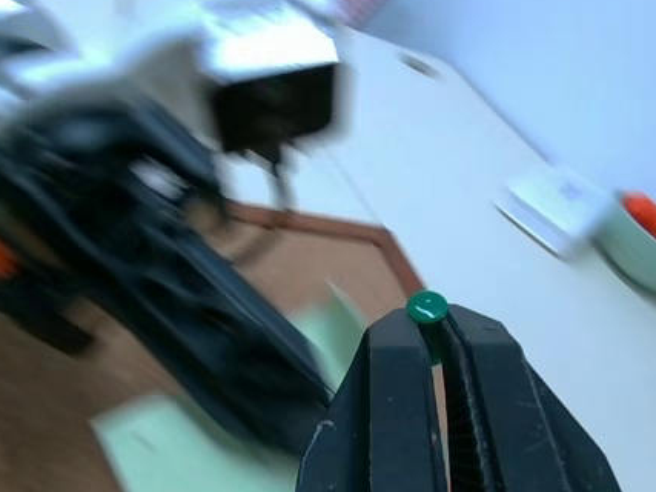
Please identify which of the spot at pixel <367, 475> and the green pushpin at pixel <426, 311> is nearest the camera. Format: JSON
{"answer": "spot at pixel <367, 475>"}
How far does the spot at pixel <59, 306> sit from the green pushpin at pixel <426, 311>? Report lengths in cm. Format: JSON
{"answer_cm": 10.6}
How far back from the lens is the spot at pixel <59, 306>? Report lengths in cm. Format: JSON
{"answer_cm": 15.9}
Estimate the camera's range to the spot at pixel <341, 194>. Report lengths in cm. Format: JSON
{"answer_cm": 44.9}
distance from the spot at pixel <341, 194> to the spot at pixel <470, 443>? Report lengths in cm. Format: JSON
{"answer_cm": 38.6}
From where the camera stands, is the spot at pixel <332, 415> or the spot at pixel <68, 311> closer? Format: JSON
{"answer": "spot at pixel <332, 415>"}
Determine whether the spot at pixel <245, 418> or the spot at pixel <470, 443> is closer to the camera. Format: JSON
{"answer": "spot at pixel <470, 443>"}
